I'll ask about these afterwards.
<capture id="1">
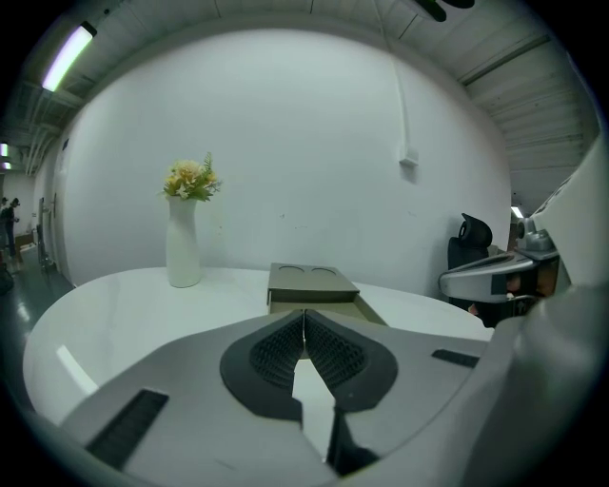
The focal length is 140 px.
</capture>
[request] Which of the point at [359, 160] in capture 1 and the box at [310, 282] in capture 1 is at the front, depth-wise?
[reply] The box at [310, 282] in capture 1.
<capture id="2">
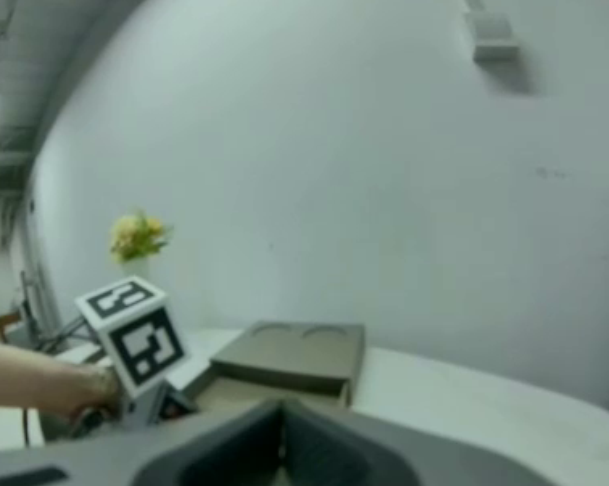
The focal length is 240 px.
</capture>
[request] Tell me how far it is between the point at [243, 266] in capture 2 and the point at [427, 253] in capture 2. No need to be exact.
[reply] Around 42 cm.
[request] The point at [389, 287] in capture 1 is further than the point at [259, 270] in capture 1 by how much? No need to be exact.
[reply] Around 9 cm.
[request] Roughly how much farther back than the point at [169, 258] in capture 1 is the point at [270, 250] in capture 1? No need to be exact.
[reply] Around 25 cm.
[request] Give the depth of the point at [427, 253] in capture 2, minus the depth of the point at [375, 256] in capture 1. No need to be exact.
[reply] -15 cm.
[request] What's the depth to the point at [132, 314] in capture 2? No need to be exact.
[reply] Around 15 cm.
